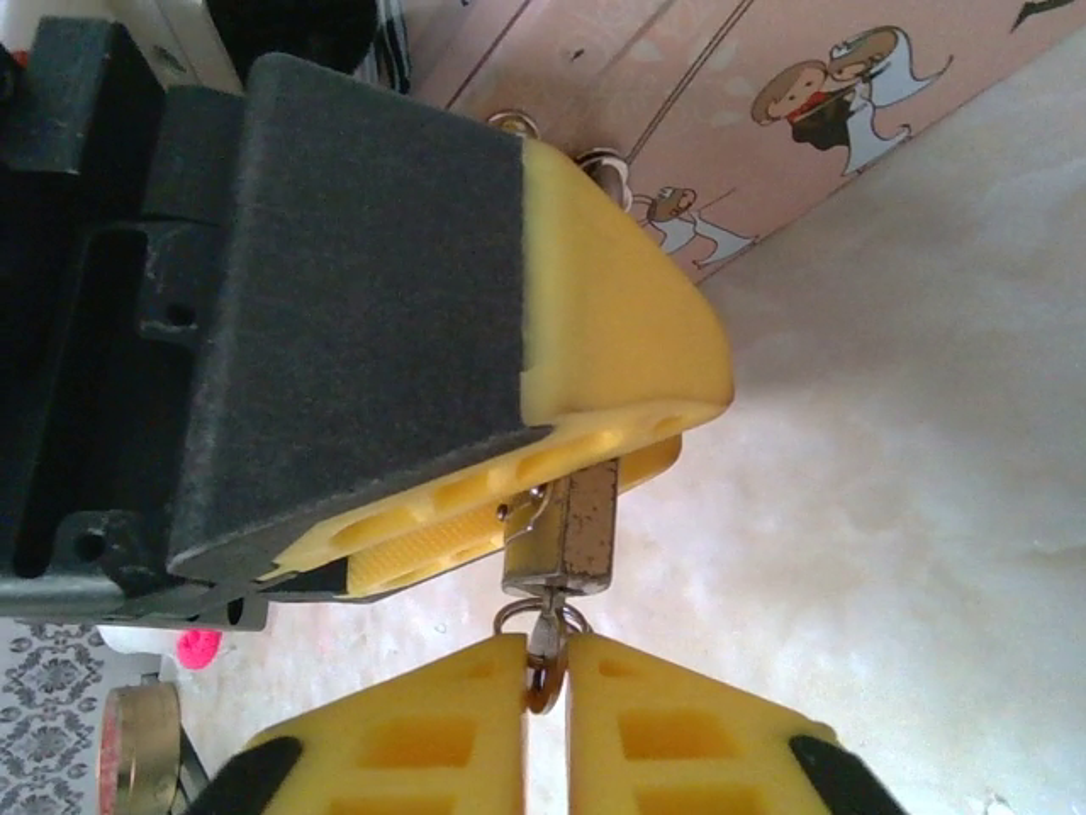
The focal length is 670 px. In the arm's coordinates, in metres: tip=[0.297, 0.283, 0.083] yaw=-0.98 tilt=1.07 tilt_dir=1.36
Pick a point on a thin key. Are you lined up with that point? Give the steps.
Thin key: pixel (545, 635)
Where the gripper would land if lowered vertically: (820, 635)
Error right in the image: about 0.002 m
Error up in the image: about 0.005 m
Image right, in the arm's axes = (cos(yaw), sin(yaw)) = (cos(-0.98), sin(-0.98)) = (0.557, -0.830)
Image up, in the arm's axes = (-sin(yaw), cos(yaw)) = (0.830, 0.557)
Move = error right * image right + error up * image up = 0.002 * (0.557, -0.830) + 0.005 * (0.830, 0.557) = (0.005, 0.001) m
Target = tip + move = (0.297, 0.283) + (0.005, 0.001) = (0.302, 0.284) m
Length of the move = sqrt(0.005^2 + 0.001^2) = 0.005 m
Lined up (within 0.02 m)? 0.005 < 0.02, so yes
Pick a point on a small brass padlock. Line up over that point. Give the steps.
Small brass padlock: pixel (572, 527)
Where the gripper would land if lowered vertically: (820, 635)
Error right in the image: about 0.006 m (measured in the arm's xy plane; from this camera angle, the point appears left of the landing spot)
Error up in the image: about 0.019 m
Image right, in the arm's axes = (cos(yaw), sin(yaw)) = (cos(-0.98), sin(-0.98)) = (0.557, -0.830)
Image up, in the arm's axes = (-sin(yaw), cos(yaw)) = (0.830, 0.557)
Move = error right * image right + error up * image up = 0.006 * (0.557, -0.830) + 0.019 * (0.830, 0.557) = (0.019, 0.006) m
Target = tip + move = (0.297, 0.283) + (0.019, 0.006) = (0.316, 0.289) m
Length of the move = sqrt(0.019^2 + 0.006^2) = 0.01992 m
Lined up already (within 0.02 m)? 0.01992 < 0.02, so yes
